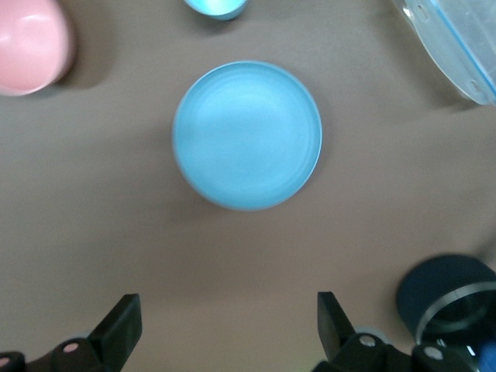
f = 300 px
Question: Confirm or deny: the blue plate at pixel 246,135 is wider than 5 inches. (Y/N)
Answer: Y

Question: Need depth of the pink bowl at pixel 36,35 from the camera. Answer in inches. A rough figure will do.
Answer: 15

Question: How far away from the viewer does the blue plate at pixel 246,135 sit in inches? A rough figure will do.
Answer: 16

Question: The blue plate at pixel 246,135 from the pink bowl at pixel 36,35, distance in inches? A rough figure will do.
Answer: 12

